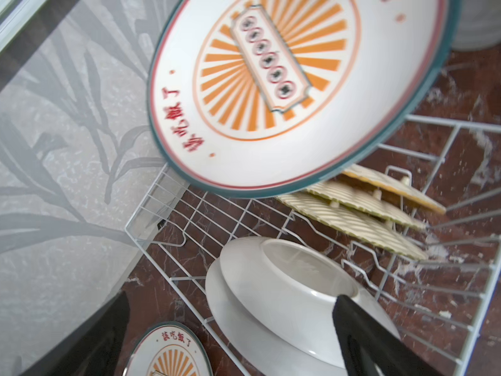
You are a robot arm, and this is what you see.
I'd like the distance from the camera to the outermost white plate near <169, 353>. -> 14.9 in
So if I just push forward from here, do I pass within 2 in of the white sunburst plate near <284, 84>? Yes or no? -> no
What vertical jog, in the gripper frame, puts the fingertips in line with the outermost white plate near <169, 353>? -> down 13.0 in
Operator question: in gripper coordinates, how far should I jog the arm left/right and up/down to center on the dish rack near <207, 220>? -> left 2.0 in, down 7.3 in
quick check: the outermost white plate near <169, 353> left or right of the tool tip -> left
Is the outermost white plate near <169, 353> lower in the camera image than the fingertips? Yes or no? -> yes
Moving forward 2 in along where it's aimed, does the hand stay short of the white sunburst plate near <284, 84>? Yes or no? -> yes
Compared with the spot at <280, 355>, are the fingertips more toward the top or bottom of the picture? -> top
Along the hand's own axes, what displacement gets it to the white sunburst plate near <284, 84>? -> right 1.5 in, up 3.2 in, forward 3.9 in
